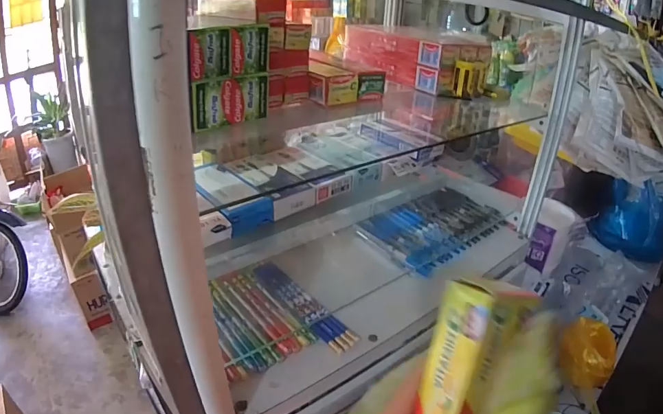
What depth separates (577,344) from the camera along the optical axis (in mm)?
571

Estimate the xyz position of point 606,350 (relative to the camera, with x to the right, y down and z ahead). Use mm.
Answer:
(449, 231, 555)

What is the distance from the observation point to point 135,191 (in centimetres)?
17.9

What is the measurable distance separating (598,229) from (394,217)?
2.115 feet

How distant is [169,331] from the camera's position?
22.0 cm

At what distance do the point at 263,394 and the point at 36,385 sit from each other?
170.6cm

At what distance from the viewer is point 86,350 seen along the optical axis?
1640 millimetres

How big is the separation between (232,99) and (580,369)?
63.5 centimetres

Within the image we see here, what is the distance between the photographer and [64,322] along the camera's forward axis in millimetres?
1779

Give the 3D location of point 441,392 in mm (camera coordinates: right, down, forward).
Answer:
(65, 110, 229)

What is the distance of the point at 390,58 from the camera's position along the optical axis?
0.621m

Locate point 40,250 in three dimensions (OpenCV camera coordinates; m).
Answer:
(-1.858, 0.258, 2.220)

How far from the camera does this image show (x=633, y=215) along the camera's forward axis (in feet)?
2.885

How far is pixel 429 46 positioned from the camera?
1.858ft

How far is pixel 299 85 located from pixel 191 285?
31.1cm

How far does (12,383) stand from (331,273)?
1.809m

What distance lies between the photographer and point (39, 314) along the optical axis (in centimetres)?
175.3
